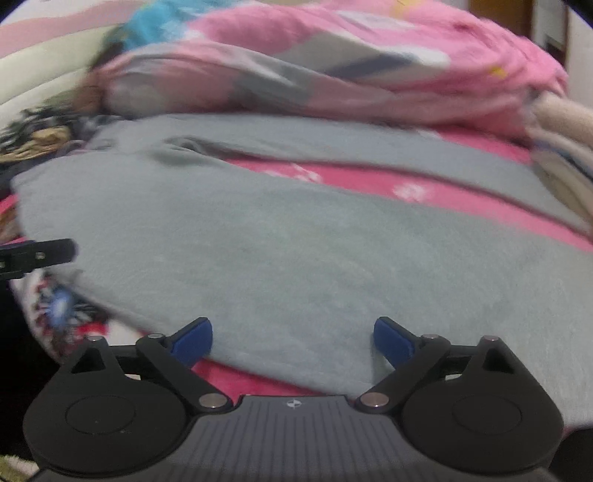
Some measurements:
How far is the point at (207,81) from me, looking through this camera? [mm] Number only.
476
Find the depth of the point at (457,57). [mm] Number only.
398
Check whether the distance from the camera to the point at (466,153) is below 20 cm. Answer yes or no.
No
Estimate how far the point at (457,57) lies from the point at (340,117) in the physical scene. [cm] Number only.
31.1
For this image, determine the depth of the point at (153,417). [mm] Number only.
48
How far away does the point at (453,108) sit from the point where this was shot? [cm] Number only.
47.9
